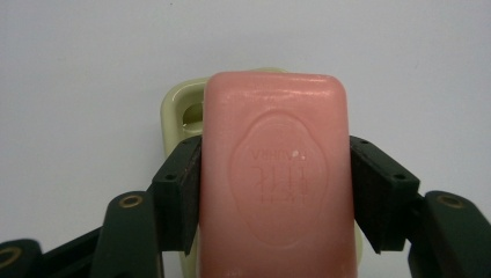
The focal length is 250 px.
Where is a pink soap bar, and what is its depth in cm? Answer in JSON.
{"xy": [277, 233], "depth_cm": 7.6}
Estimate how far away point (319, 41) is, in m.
0.208
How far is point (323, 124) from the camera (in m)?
0.082
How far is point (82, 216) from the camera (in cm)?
14.5
